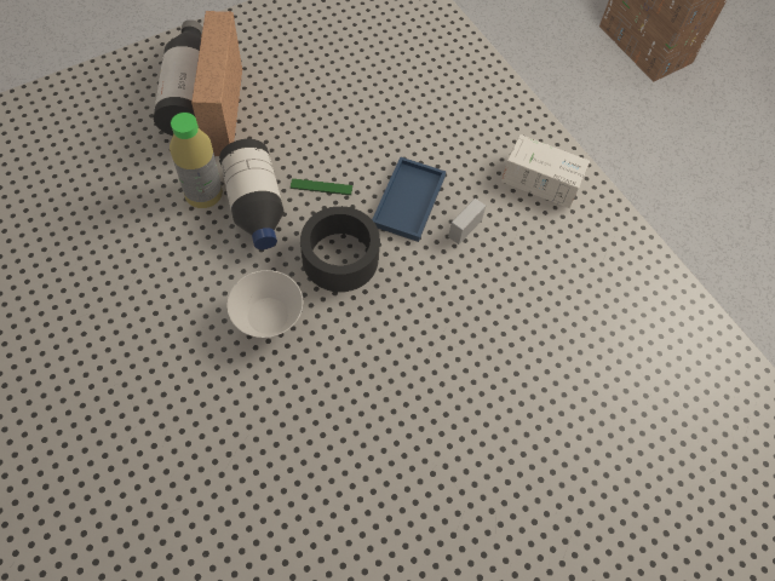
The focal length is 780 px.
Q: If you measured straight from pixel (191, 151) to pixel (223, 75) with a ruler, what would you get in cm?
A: 13 cm
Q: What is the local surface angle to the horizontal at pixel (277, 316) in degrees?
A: 0°
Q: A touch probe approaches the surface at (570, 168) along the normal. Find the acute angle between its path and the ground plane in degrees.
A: 90°
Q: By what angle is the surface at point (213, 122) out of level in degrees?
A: 90°
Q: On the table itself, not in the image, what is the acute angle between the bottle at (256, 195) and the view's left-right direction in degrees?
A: 74°
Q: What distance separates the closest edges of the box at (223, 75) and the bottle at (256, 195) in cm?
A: 3 cm
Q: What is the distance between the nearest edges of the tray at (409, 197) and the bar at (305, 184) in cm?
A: 4 cm
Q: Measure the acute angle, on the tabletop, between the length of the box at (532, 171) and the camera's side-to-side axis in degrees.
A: 25°
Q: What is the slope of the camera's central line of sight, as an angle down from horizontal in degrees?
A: 62°
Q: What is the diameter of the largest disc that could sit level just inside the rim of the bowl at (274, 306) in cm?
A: 9 cm
